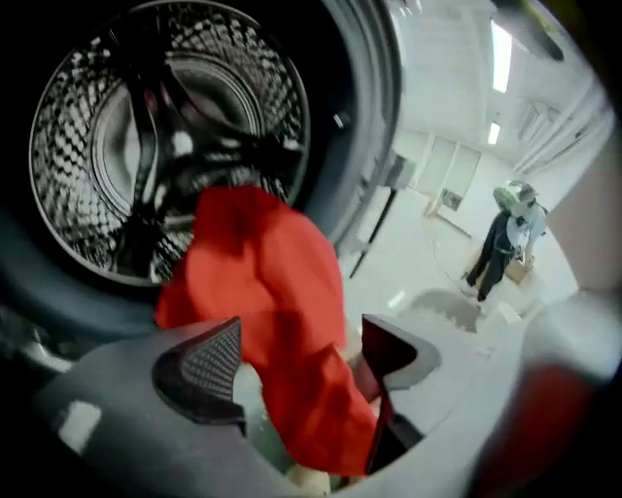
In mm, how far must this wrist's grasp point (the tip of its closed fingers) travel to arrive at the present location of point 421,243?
2477

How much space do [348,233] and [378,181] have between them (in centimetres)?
10.2

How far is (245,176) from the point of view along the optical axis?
494mm

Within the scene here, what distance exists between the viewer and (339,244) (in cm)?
25.9

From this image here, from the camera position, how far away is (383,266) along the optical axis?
4.235 feet

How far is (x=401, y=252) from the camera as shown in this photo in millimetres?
1581

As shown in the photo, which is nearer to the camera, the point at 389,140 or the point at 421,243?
the point at 389,140

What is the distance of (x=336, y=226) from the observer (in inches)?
8.54

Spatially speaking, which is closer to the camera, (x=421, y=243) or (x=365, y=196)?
(x=365, y=196)

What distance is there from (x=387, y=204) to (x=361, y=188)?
25.40 inches

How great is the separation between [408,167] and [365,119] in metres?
0.614

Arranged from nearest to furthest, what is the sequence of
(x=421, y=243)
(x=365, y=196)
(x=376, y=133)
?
(x=376, y=133), (x=365, y=196), (x=421, y=243)

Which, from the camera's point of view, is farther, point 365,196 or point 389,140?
point 365,196

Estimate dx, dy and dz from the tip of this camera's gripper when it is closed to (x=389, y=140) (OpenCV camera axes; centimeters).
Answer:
(10.6, -20.2, 5.2)

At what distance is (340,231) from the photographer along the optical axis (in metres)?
0.238

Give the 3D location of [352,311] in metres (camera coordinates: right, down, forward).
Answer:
(0.284, 0.408, 0.858)

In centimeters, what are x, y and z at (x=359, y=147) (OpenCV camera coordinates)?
(6.0, -11.5, 14.5)

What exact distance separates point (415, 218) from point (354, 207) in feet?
9.898

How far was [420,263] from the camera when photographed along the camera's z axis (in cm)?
146.7

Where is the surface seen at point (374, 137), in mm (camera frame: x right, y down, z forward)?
(83, -135, 147)

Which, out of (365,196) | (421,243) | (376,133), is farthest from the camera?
(421,243)

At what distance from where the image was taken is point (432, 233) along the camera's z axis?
2.314 meters

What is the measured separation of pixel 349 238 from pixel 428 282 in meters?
1.537

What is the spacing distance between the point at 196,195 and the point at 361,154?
20.66 inches

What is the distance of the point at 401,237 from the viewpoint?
1.910 metres
